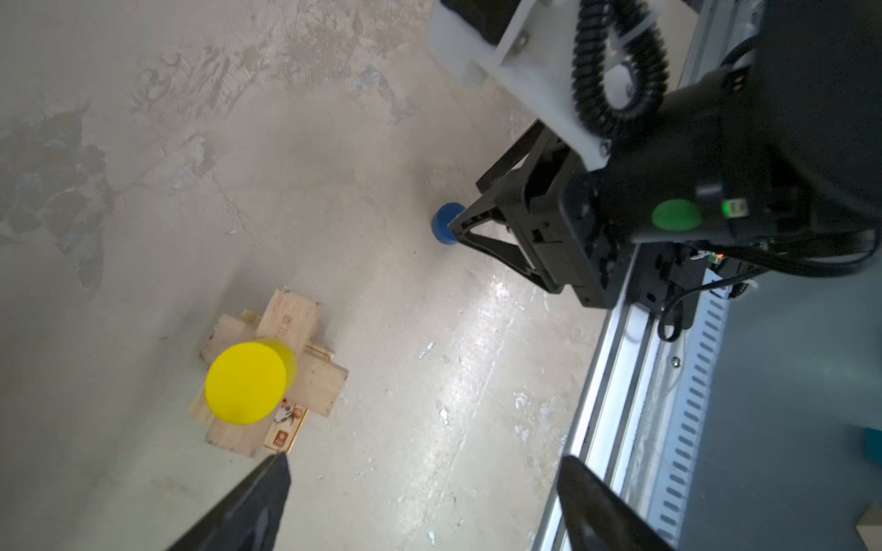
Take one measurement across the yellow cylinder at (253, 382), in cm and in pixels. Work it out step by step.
Real size: about 2.9 cm
Endpoints: (218, 357), (279, 401)
Apparent size = sqrt((279 - 218)^2 + (401 - 357)^2) = 75 px
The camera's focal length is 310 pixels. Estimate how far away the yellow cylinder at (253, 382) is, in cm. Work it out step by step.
Distance = focal length * real size / apparent size = 310 * 2.9 / 75 = 12.0 cm
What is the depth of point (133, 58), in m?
0.225
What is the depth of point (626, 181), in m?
0.123
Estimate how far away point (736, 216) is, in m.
0.103
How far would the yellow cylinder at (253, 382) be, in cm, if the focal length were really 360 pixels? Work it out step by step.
Distance = focal length * real size / apparent size = 360 * 2.9 / 75 = 13.9 cm
